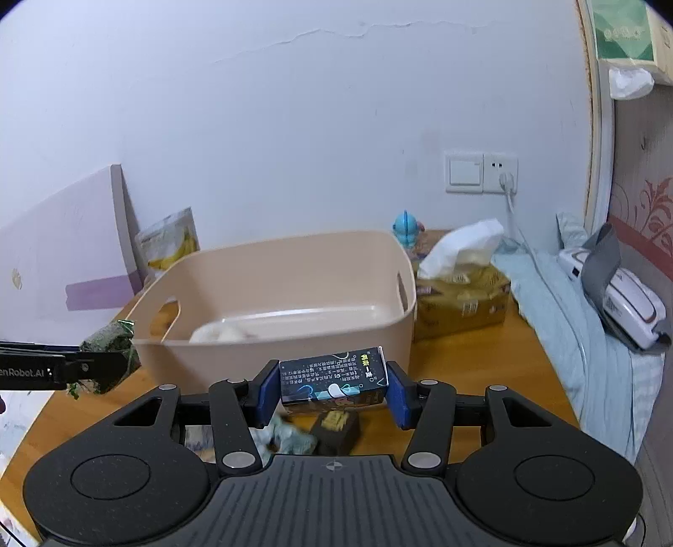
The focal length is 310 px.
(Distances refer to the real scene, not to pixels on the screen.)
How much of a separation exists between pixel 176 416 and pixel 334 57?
659mm

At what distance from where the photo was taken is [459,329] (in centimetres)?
36.9

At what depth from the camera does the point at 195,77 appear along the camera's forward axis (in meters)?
0.521

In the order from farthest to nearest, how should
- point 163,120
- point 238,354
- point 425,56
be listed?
point 163,120
point 425,56
point 238,354

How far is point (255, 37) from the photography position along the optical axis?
18.59 inches

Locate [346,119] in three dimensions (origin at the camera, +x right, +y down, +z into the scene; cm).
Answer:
(2.7, -35.5, 56.5)

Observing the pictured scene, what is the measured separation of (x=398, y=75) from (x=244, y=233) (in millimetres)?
499

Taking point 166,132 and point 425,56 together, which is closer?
point 425,56

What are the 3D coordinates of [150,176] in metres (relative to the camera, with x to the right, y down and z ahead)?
(-0.459, -0.298, 0.655)

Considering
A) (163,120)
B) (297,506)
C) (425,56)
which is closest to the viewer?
(297,506)

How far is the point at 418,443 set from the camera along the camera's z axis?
0.211ft

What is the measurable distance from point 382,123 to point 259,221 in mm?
352

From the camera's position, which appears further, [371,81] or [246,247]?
[371,81]

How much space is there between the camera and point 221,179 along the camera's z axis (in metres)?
0.653

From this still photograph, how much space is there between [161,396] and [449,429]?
0.080m

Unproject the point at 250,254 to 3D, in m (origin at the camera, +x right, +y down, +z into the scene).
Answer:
(-0.112, -0.056, 0.417)

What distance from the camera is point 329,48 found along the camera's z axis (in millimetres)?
483

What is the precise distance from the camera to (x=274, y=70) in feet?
1.691

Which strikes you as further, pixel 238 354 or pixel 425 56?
pixel 425 56

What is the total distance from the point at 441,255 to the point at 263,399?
1.023ft

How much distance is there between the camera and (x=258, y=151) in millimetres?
615

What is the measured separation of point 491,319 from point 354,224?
40.2 centimetres

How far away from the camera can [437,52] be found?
463 mm
